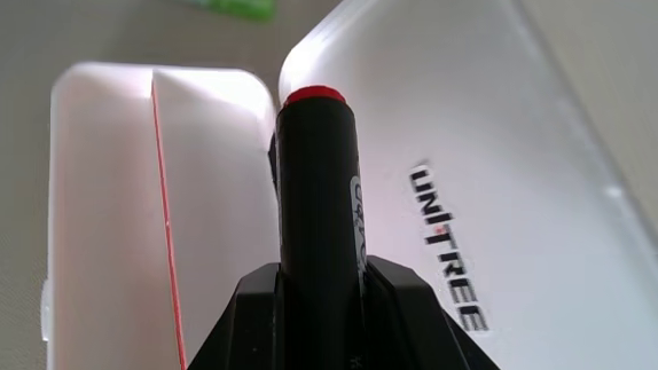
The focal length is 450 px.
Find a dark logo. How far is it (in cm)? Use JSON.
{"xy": [437, 218], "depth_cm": 14.4}
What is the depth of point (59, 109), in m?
0.185
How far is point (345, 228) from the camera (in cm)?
8.5
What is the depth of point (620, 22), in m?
0.114
